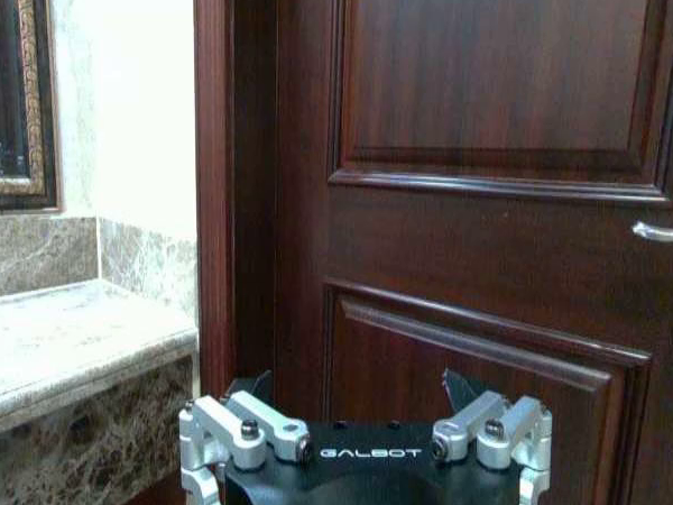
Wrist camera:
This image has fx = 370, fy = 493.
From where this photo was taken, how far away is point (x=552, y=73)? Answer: ~0.435 m.
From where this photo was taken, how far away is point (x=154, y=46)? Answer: ~0.714 m.
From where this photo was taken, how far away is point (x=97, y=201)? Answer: ~0.847 m.
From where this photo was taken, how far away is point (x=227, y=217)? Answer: ~0.611 m.
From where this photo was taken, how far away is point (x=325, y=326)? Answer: ~0.653 m.
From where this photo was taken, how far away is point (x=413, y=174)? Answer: ~0.542 m.
